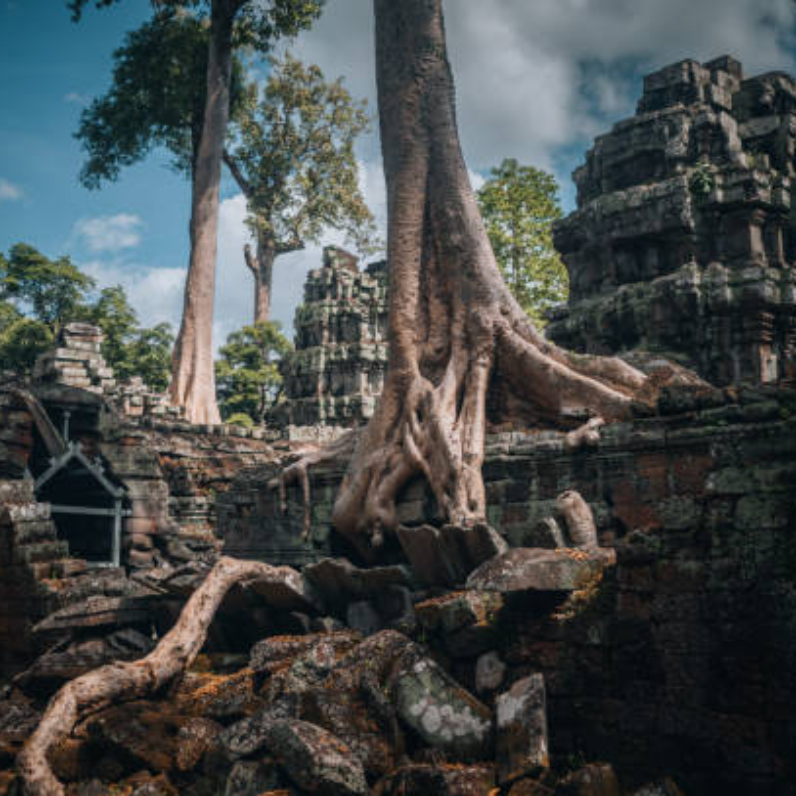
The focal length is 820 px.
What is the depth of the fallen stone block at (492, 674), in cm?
467.2
